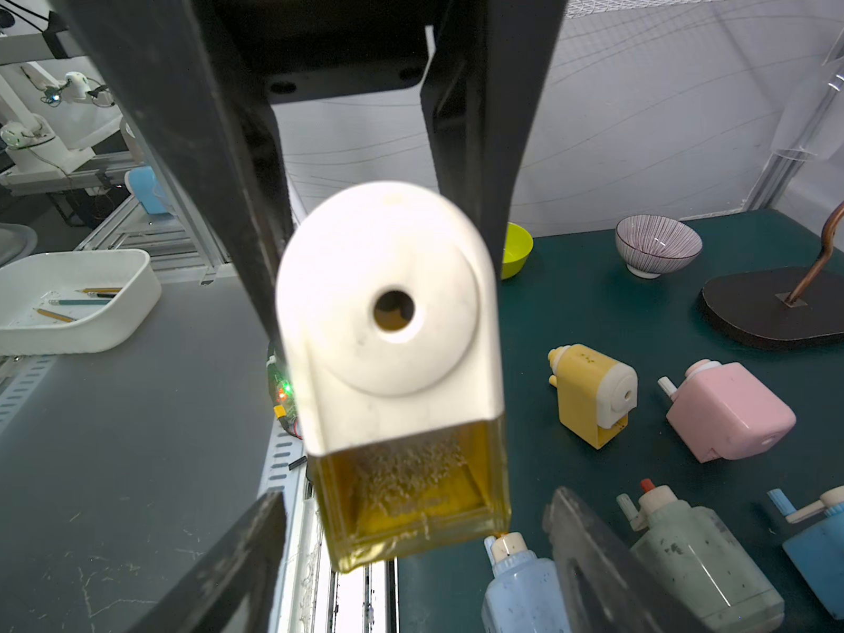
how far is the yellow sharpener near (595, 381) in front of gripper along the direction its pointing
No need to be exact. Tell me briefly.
I'd say 8 in.

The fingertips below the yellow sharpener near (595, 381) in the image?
Yes.

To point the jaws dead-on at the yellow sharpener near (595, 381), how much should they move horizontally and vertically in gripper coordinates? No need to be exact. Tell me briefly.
It's 7 in to the right and 5 in down.

